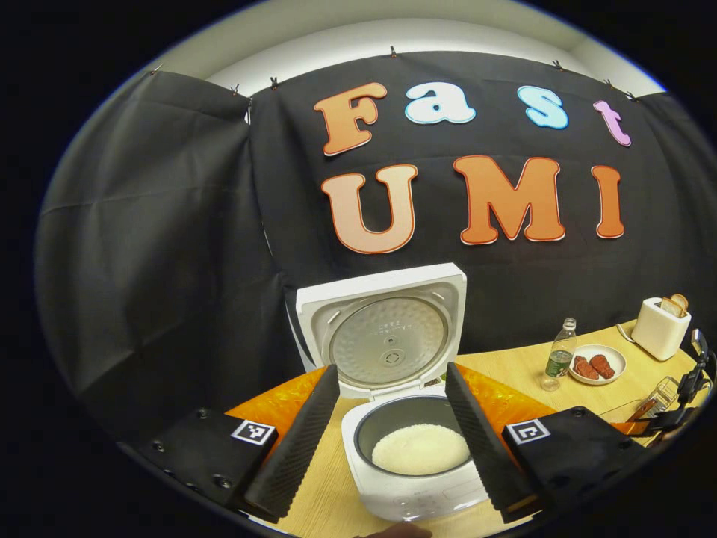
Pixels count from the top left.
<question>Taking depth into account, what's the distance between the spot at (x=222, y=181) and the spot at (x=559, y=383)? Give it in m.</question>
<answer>1.27 metres</answer>
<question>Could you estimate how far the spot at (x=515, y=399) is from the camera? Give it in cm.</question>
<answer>The spot at (x=515, y=399) sits about 8 centimetres away.</answer>
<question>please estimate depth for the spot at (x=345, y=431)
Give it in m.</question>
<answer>0.31 metres, roughly.</answer>
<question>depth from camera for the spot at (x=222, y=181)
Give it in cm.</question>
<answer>I'd say 73 centimetres.</answer>
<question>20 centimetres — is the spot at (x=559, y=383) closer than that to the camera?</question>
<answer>no</answer>
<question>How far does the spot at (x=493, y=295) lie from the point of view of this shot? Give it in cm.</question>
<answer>Approximately 66 centimetres.</answer>
